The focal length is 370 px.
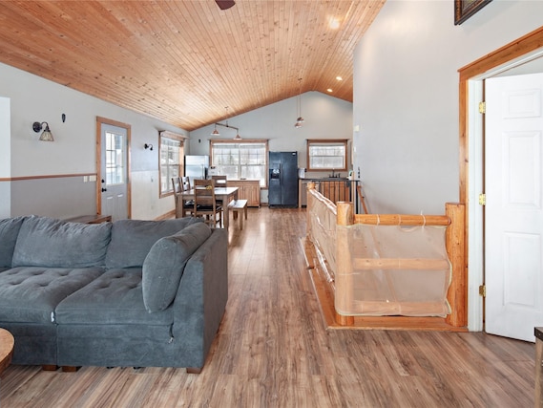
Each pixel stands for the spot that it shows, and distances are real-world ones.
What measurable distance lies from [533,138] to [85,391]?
3.27 meters

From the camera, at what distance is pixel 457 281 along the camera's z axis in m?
2.81

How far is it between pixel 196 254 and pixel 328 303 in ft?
4.98

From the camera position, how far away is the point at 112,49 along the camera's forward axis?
4222 millimetres

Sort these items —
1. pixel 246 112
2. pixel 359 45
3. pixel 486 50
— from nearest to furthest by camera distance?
1. pixel 486 50
2. pixel 359 45
3. pixel 246 112

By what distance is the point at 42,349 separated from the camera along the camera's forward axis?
2.18 metres

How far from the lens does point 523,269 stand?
104 inches

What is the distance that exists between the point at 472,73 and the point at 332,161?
9.27 metres

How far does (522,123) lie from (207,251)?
2.38 m

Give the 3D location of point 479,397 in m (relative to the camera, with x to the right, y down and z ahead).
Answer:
(1.11, 1.03, 1.96)

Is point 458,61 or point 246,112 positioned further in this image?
point 246,112

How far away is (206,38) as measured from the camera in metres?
4.79

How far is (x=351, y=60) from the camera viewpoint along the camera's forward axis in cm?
752

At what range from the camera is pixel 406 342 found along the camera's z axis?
2.62m

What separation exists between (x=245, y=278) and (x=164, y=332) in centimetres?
203

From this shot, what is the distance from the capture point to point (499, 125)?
267 centimetres

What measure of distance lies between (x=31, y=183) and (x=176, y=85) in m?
3.00

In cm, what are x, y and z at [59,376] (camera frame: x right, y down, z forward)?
(-124, 101, 217)

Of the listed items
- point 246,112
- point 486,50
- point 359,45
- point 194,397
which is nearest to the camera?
point 194,397

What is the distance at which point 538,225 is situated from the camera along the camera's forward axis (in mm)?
2569

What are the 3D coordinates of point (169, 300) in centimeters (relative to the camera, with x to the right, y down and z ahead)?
(-60, 57, 216)

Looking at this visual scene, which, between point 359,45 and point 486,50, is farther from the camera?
point 359,45

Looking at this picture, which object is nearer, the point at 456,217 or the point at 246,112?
the point at 456,217
